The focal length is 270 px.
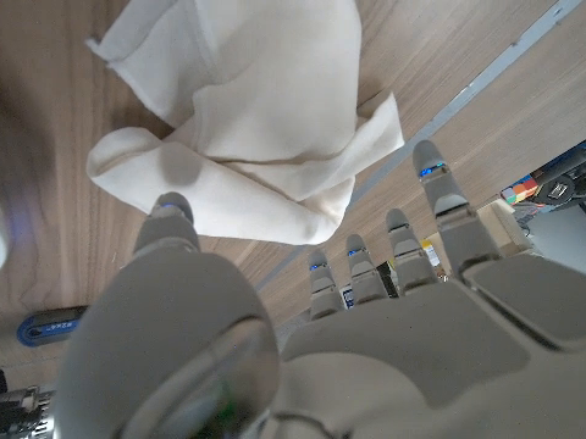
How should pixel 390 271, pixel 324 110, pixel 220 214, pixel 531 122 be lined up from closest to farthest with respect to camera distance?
1. pixel 324 110
2. pixel 220 214
3. pixel 531 122
4. pixel 390 271

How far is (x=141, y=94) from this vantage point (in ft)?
0.471

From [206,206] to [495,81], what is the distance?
9.41 inches

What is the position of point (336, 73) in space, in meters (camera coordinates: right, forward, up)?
(0.023, 0.143, 0.069)

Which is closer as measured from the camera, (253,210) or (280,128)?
(280,128)

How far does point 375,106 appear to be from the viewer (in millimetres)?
190

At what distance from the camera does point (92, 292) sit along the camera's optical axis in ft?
1.041

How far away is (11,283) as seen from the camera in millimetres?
259

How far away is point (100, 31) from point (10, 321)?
0.369m

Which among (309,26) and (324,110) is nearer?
(309,26)

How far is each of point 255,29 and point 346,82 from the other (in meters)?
0.051

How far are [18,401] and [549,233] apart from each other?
2.201 meters

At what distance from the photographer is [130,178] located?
142 millimetres

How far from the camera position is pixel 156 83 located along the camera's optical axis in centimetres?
14.5

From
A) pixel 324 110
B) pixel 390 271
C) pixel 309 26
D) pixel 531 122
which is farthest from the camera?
pixel 390 271

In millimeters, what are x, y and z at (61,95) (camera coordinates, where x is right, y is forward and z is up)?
(-116, 140, 57)

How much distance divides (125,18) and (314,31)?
8.3 cm

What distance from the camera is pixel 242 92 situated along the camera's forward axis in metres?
0.145

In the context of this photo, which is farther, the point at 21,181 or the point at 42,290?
the point at 42,290

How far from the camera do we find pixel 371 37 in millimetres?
160

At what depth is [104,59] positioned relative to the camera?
131 millimetres

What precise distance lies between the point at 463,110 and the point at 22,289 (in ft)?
1.462

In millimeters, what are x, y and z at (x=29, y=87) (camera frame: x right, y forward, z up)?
(-125, 133, 57)
